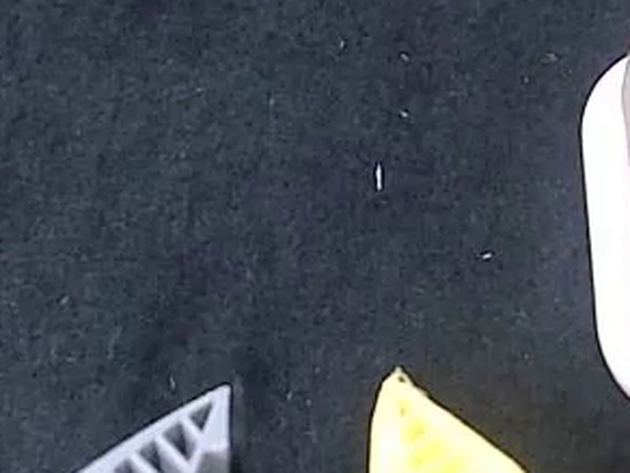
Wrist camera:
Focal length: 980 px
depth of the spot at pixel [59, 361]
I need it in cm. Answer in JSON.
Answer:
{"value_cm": 17.3}
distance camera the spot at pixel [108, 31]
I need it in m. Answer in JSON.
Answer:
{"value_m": 0.200}
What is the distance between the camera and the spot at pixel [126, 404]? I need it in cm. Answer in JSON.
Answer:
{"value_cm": 16.9}
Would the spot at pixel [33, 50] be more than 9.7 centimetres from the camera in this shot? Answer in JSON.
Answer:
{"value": true}
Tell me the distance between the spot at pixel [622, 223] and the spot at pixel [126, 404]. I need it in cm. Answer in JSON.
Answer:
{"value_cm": 9.0}
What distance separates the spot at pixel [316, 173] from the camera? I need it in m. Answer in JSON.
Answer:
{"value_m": 0.183}
